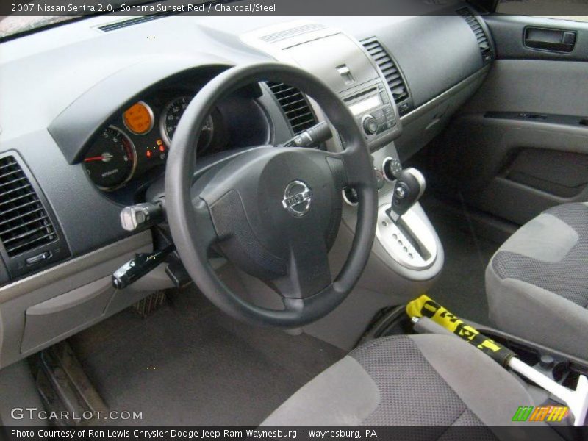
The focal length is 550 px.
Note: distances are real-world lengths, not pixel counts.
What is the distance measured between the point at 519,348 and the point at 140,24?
4.18ft

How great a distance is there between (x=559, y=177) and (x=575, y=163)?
3.0 inches

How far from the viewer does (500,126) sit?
207cm

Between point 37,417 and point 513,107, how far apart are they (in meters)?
1.90

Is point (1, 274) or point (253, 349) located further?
point (253, 349)

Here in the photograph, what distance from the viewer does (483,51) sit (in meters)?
2.03

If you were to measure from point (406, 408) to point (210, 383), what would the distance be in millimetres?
844

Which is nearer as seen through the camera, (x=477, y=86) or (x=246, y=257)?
(x=246, y=257)

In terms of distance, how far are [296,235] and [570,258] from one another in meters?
0.80

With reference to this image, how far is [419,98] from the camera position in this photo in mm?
1784

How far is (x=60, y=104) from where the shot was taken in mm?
1108

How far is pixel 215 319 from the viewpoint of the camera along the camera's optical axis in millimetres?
1949

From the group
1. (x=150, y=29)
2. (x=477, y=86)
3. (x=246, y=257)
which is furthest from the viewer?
(x=477, y=86)

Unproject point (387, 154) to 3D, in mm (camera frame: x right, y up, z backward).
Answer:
(275, 193, -1626)

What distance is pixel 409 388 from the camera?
1.10m

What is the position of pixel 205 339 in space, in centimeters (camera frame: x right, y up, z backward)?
(-30, -41, -188)

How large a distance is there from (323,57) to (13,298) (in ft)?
3.17

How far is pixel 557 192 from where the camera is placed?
6.65ft

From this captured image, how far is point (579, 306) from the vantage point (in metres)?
1.24

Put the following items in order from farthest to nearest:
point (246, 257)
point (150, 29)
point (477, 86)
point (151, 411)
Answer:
1. point (477, 86)
2. point (151, 411)
3. point (150, 29)
4. point (246, 257)

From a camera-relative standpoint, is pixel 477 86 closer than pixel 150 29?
No

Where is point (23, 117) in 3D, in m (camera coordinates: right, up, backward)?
(-0.53, 0.20, -1.08)

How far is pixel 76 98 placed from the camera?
3.63 ft
